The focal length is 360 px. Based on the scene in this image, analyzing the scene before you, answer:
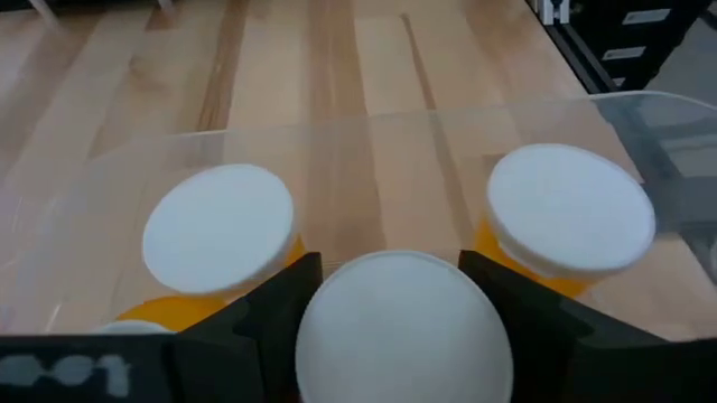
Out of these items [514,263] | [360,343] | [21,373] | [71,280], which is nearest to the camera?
[21,373]

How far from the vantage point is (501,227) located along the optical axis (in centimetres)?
9.4

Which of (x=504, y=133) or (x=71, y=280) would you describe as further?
(x=504, y=133)

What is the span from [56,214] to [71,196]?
0.01 m

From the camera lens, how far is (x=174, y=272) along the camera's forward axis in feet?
0.29

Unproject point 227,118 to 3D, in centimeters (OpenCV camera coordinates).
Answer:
(-8.8, -5.8, 24.0)

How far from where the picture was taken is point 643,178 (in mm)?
189

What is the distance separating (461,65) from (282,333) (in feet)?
0.78

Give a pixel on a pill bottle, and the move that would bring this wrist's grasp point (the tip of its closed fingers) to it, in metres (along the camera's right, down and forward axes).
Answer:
(404, 325), offset (-0.002, 0.003, -0.042)

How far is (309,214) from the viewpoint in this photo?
0.628 feet

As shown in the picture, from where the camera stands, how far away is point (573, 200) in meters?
0.10

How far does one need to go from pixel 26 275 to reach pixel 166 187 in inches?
3.06

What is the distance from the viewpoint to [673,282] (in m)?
0.16

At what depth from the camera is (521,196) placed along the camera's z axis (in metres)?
0.10

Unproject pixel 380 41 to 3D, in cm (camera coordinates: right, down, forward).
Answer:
(1.5, -12.5, 27.7)

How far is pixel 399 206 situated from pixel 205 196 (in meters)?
0.11

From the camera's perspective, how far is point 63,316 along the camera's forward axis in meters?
0.17

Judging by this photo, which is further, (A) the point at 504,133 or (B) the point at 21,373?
(A) the point at 504,133
